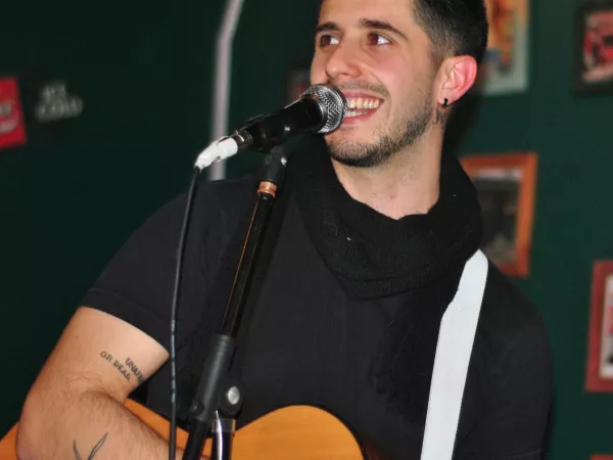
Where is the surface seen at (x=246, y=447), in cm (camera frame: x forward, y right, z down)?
(356, -9, 34)

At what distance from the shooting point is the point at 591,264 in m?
6.09

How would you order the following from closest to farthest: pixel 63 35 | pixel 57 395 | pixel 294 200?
1. pixel 57 395
2. pixel 294 200
3. pixel 63 35

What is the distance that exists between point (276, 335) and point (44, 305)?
2121 millimetres

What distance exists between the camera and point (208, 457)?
3.40 metres

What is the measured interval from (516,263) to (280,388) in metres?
2.47

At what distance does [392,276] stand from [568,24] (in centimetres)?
236

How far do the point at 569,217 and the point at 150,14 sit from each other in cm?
143

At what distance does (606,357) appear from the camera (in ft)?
19.6

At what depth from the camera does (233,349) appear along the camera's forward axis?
280 cm

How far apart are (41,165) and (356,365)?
2.11m

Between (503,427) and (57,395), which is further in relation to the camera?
(503,427)

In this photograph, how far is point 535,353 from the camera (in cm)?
437

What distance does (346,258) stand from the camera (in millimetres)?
4010

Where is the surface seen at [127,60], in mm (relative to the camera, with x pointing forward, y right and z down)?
(6560, -514, -485)

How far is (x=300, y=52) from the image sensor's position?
23.8ft

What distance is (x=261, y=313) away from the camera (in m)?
4.00

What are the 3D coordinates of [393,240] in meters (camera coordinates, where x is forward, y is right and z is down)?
(4.12, 0.16, 0.02)

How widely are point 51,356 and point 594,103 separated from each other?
112 inches

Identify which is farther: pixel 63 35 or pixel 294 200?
pixel 63 35

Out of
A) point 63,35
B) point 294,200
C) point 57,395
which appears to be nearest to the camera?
point 57,395

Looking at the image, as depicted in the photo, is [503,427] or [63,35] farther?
[63,35]

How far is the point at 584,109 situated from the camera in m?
6.18
